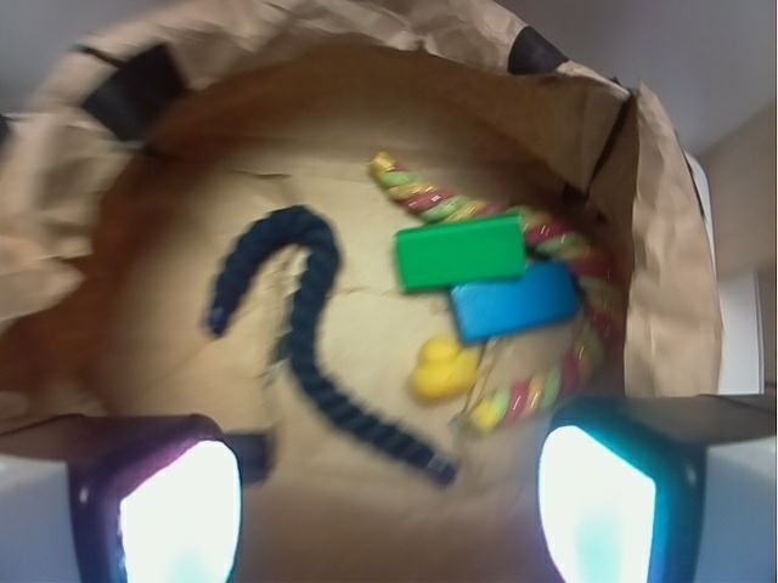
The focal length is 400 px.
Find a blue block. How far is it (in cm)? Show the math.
Location: (517, 300)
Edge pixels: (454, 318), (576, 285)
Size in the image = √((576 - 454)² + (318 - 285)²) = 126 px
Physical size ≈ 6.9 cm
Distance from the camera = focal length · physical size / size in the image = 400 · 6.9 / 126 = 21.9 cm
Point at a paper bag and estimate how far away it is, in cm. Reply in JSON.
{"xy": [146, 293], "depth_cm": 22.4}
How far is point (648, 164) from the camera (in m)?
0.128
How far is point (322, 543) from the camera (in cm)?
20.6
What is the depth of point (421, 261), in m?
0.212
